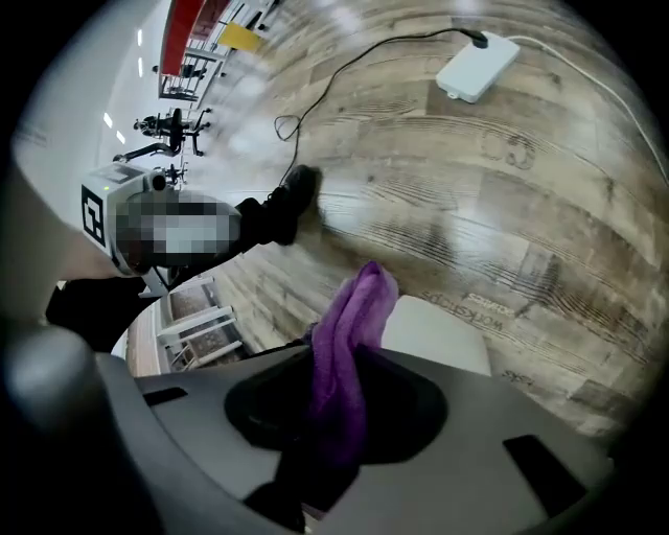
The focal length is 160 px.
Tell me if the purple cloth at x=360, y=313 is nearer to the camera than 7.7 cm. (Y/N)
N
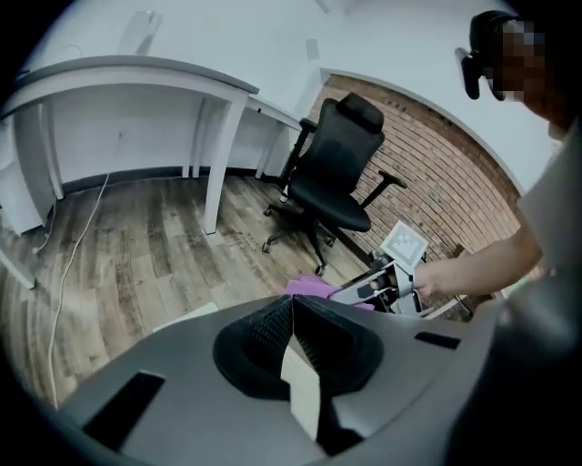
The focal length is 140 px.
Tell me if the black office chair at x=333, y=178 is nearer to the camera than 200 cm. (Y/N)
Y
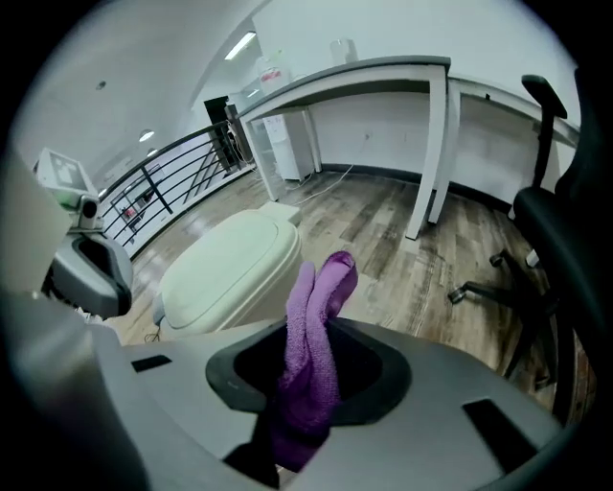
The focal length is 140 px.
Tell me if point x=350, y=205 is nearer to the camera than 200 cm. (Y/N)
Y
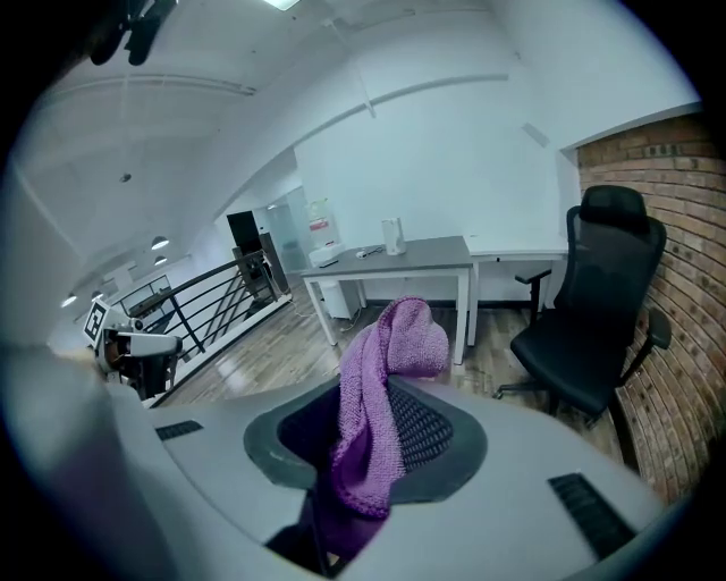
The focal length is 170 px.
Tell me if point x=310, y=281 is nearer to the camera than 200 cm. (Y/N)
Y
